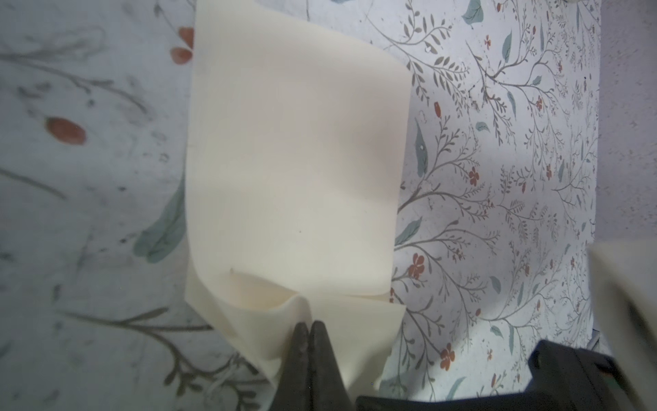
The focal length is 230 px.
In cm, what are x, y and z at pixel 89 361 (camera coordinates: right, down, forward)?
(-6.1, 4.1, 6.4)

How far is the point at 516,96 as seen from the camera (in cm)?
21.5

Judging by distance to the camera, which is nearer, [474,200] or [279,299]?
[279,299]

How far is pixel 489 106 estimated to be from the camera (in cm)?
18.7

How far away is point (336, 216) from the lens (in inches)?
4.20

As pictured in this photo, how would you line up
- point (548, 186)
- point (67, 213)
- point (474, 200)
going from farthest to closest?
point (548, 186) → point (474, 200) → point (67, 213)

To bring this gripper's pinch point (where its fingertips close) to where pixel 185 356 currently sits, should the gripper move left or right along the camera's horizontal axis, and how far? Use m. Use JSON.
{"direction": "left", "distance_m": 0.040}

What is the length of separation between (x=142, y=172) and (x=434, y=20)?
0.592 feet

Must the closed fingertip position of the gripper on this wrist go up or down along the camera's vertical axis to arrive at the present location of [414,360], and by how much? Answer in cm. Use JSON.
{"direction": "down", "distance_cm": 4.0}

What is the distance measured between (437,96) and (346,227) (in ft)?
0.35

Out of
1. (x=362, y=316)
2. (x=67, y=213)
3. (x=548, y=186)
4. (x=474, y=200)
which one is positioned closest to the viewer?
(x=67, y=213)

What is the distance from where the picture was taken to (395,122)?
0.416 ft

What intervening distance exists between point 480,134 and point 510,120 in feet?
0.20

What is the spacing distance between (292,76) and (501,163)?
20.6cm

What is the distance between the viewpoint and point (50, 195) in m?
0.06

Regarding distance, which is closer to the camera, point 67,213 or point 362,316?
point 67,213

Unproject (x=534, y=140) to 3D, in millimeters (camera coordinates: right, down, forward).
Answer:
(239, -62, 242)

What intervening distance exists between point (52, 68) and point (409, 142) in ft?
0.48

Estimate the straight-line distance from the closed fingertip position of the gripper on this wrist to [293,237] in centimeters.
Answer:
3.8

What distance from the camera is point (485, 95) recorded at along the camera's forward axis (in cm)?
18.4

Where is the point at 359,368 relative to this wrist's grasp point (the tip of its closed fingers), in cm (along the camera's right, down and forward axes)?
(2.7, 2.8, 2.3)

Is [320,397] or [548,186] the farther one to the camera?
[548,186]

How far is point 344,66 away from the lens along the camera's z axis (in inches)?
4.23

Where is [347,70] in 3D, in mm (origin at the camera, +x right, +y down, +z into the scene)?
(18, -59, 108)

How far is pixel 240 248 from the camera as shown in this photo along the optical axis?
84mm

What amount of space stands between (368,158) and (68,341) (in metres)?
0.12

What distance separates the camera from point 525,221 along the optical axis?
232mm
